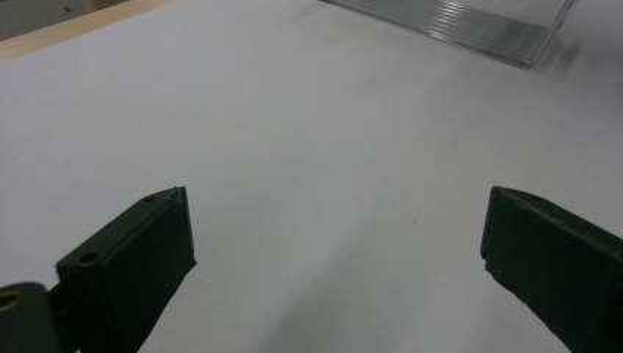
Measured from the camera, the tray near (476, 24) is 34.5 cm away.
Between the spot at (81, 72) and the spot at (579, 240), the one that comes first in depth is the spot at (579, 240).
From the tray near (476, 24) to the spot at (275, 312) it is 36.0 cm.
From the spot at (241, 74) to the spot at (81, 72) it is 13.7 cm.
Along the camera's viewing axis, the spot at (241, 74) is 27.9 cm out.
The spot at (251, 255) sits 17.0 cm from the camera.
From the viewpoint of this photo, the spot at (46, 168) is 20.3 cm away.
